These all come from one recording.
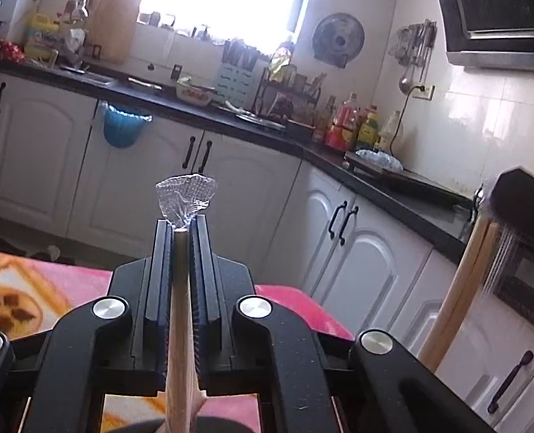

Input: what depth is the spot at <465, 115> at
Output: 1.46 m.
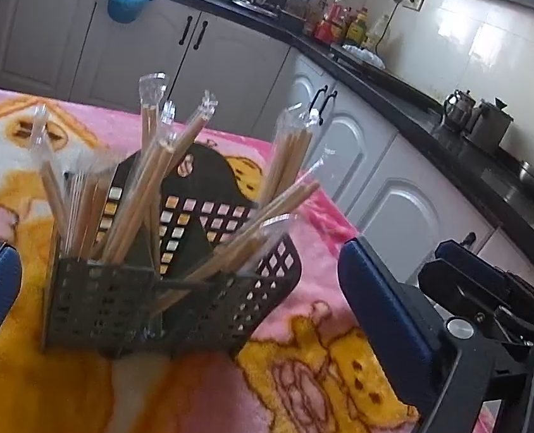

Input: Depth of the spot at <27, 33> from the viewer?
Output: 1.20 m.
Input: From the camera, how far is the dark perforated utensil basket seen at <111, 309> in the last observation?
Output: 0.25 m.
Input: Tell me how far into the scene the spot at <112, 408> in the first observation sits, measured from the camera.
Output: 0.31 m.
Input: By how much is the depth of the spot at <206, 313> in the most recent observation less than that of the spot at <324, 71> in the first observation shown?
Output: 1.70 m.
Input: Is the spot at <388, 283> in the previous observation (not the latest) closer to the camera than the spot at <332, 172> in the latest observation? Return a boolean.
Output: True
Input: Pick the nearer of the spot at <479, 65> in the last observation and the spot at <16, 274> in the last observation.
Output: The spot at <16, 274> in the last observation.
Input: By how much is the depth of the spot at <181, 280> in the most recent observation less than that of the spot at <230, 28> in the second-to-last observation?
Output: 1.63 m.
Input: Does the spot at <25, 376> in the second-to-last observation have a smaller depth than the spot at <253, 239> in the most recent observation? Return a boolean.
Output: True
